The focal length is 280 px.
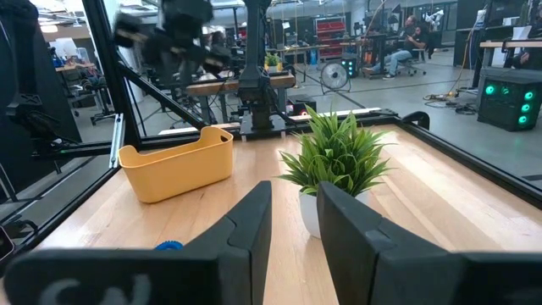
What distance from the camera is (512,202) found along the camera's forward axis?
36.5 cm

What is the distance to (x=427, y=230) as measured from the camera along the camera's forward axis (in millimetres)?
337

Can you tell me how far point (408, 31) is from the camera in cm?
376.4

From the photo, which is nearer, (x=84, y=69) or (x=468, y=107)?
(x=468, y=107)

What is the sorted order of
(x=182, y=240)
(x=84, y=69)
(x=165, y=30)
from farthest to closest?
(x=84, y=69) > (x=165, y=30) > (x=182, y=240)

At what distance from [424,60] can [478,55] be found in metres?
1.391

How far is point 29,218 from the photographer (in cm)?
43.5

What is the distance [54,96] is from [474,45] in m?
4.061

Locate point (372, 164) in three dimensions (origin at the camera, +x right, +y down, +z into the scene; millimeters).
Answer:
(111, 12, 299)

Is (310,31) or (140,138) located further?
(310,31)

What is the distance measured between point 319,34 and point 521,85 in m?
2.244

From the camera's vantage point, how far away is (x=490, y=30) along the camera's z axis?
2.136 m

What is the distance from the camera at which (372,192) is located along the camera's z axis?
1.399 ft

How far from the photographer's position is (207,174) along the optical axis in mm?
508

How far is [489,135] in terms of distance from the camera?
6.919ft

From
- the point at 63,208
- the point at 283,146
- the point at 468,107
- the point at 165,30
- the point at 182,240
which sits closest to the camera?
the point at 182,240

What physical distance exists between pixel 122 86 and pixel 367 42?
3.743 meters

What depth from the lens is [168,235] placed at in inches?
15.05

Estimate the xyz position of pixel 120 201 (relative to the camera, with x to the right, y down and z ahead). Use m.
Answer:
(-0.269, 0.086, 0.492)

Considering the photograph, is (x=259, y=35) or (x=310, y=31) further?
(x=310, y=31)

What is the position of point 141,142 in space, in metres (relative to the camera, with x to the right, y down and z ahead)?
(-0.335, -0.027, 0.711)

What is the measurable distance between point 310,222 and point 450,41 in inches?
182.20

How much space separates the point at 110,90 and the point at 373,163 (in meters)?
0.624
